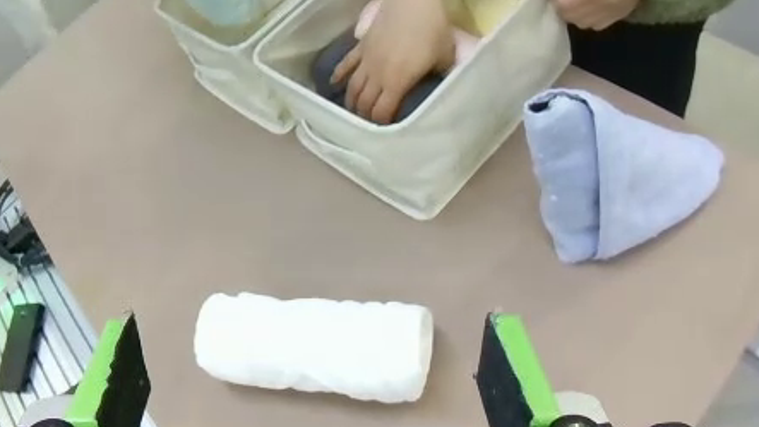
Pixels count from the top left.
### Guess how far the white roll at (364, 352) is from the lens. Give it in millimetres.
Close to 475 millimetres.

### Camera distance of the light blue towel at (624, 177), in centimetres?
I'd estimate 45 centimetres.

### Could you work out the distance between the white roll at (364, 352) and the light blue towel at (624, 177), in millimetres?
Straight line: 250 millimetres.

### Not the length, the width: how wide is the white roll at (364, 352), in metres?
roughly 0.08 metres

